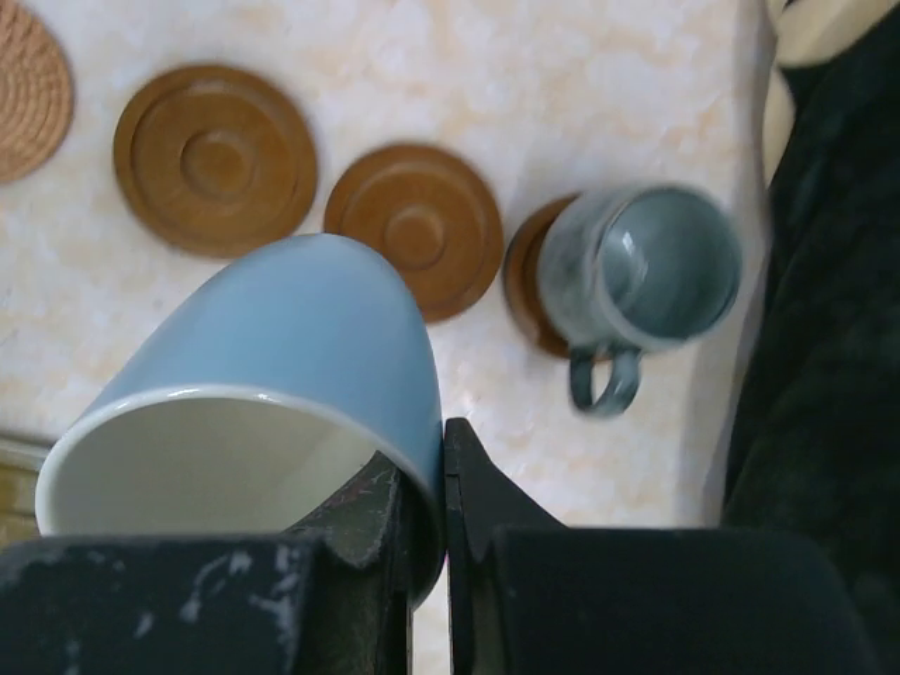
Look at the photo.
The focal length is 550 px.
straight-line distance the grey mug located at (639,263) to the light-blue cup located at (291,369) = 28.4cm
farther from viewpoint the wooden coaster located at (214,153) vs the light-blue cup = the wooden coaster
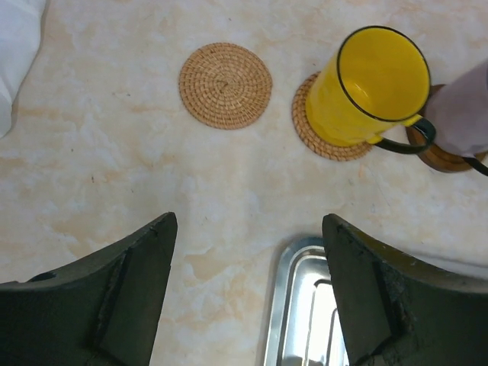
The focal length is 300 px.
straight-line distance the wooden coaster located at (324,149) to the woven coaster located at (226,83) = 12.7cm
